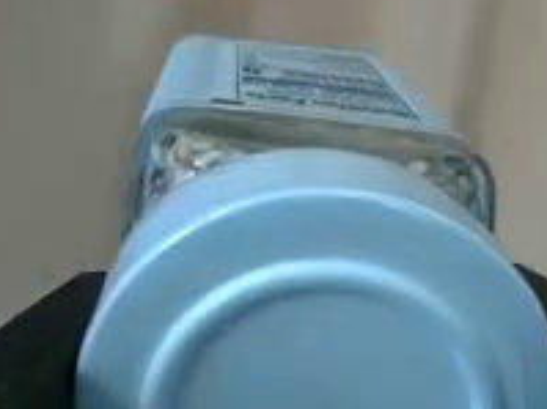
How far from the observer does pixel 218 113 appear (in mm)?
106

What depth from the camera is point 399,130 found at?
10.6cm

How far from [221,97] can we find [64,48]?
7.82 inches

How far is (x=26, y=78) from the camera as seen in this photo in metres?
0.29

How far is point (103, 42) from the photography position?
0.30 m

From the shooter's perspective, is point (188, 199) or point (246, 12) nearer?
point (188, 199)

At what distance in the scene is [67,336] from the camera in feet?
0.27

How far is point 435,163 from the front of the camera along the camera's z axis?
101 mm

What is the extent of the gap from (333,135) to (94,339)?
0.131ft

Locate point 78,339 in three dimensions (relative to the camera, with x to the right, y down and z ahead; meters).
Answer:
(-0.018, 0.012, 0.082)

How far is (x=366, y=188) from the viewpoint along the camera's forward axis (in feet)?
0.26

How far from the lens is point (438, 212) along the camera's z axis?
0.259 ft

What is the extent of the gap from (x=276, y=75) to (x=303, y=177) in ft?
0.13

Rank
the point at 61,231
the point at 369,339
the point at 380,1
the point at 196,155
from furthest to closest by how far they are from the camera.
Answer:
the point at 380,1 > the point at 61,231 > the point at 196,155 > the point at 369,339

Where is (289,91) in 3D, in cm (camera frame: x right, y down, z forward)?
(0.2, -1.4, 11.4)

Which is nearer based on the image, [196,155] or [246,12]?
[196,155]

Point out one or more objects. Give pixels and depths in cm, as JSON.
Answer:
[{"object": "silver-lidded spice jar", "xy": [320, 391], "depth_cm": 8.0}]
